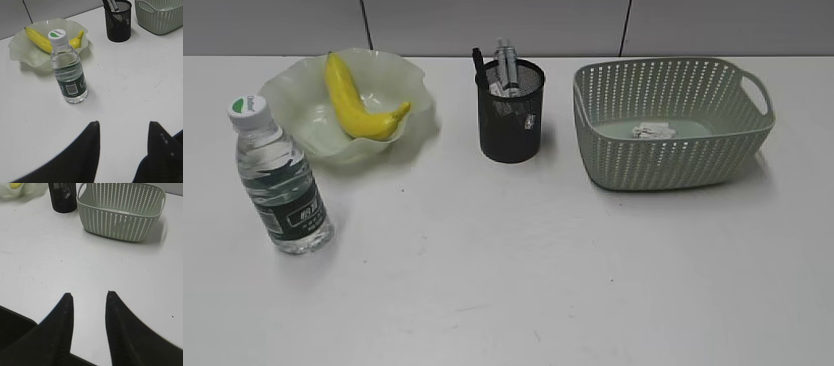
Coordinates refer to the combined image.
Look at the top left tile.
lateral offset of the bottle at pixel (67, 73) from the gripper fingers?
left by 10.4 centimetres
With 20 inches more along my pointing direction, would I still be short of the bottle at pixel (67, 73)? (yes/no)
no
